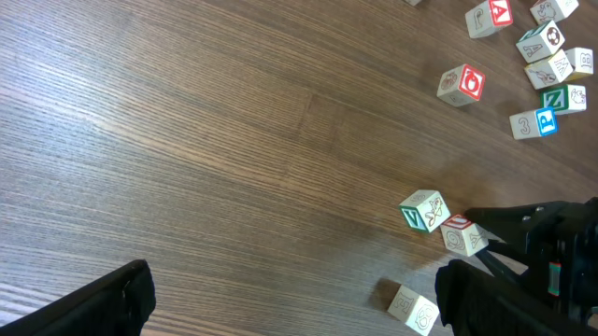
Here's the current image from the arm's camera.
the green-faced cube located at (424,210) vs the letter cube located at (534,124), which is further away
letter cube
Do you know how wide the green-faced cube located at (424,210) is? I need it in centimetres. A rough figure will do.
4
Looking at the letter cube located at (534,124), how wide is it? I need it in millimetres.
29
